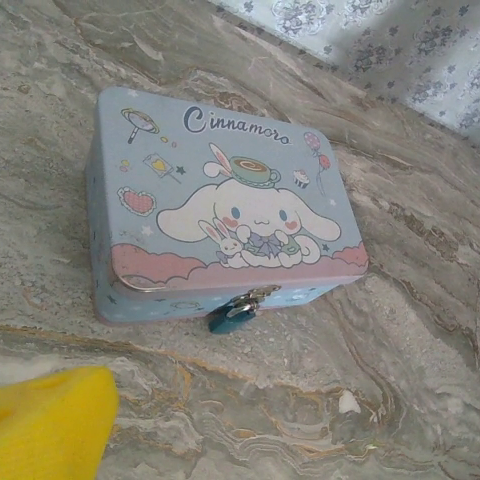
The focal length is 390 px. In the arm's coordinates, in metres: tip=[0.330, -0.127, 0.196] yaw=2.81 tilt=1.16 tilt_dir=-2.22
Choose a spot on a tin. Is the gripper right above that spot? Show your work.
Tin: pixel (217, 200)
Where the gripper would land: (115, 451)
Offset right in the image ≈ 0.008 m
Offset up in the image ≈ 0.128 m
Image right, in the arm's axes = (cos(yaw), sin(yaw)) = (cos(2.81), sin(2.81)) = (-0.946, 0.326)
Image up, in the arm's axes = (-sin(yaw), cos(yaw)) = (-0.326, -0.946)
Move = offset right * image right + offset up * image up = 0.008 * (-0.946, 0.326) + 0.128 * (-0.326, -0.946) = (-0.049, -0.118) m
New position = tip + move = (0.330, -0.127) + (-0.049, -0.118) = (0.281, -0.245) m
Distance to move = sqrt((-0.049)^2 + (-0.118)^2) = 0.128 m
Lined up (within 0.02 m)? 0.128 >= 0.02, so no
